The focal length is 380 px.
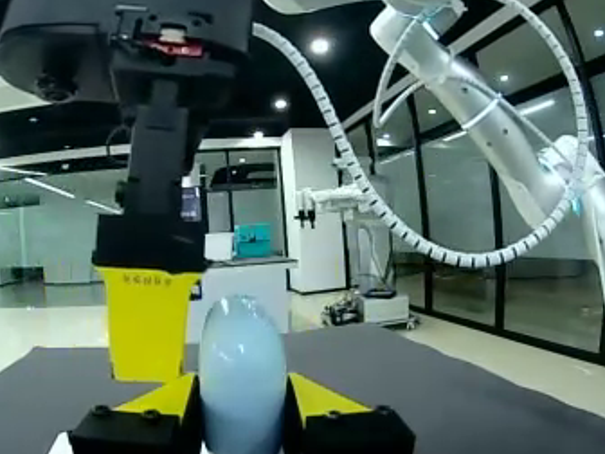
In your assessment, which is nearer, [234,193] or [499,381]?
[499,381]

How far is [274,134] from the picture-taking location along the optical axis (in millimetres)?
4964

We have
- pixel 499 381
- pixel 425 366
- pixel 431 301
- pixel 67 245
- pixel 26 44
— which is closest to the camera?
pixel 26 44

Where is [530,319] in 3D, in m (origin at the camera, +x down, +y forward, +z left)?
(0.648, 2.338, -1.674)

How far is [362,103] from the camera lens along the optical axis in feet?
14.839

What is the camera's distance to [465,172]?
308.9 cm

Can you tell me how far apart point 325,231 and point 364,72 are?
189.0 cm

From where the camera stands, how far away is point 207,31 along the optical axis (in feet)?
0.397

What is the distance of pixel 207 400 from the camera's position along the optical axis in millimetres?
91

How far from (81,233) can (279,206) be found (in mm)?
2752

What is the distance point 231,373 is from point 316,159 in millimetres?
4838

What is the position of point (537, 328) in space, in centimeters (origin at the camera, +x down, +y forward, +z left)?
(68.9, 223.2, -167.7)

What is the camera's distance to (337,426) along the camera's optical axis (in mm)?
77

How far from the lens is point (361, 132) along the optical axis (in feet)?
15.591

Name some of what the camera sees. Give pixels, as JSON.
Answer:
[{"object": "case", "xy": [243, 355]}]

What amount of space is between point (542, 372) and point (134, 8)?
2295mm

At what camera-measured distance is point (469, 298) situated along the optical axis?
3.112 metres

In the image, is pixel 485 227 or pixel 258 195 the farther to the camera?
pixel 258 195
